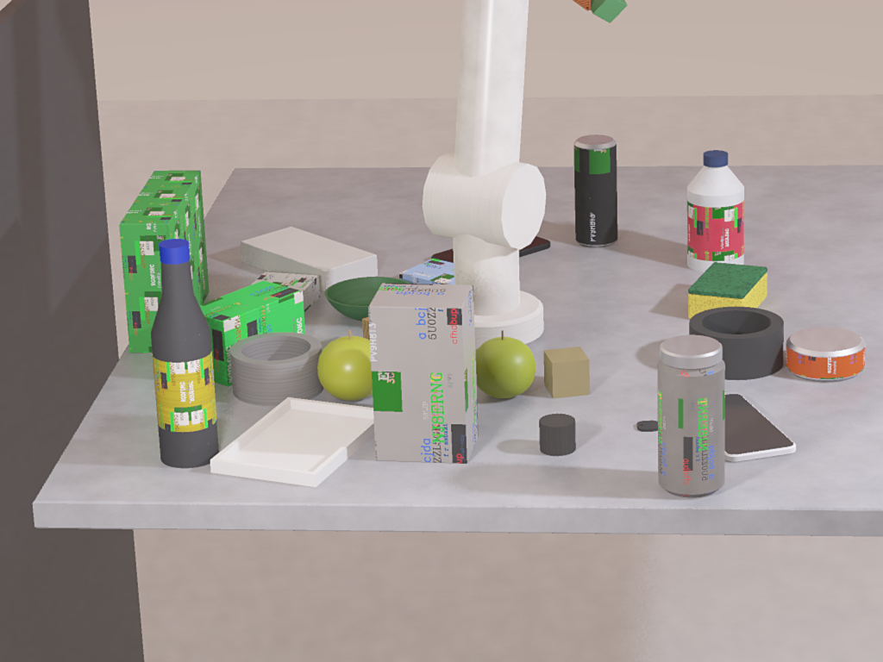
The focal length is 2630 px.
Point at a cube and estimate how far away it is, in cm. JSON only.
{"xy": [566, 372], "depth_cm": 280.7}
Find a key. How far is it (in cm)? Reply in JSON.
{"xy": [648, 426], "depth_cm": 272.5}
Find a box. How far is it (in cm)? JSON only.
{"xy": [140, 237], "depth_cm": 294.1}
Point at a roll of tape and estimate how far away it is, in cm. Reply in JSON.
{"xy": [743, 340], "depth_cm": 282.9}
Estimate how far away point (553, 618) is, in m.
4.385
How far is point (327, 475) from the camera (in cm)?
263.7
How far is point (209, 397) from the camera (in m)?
2.661
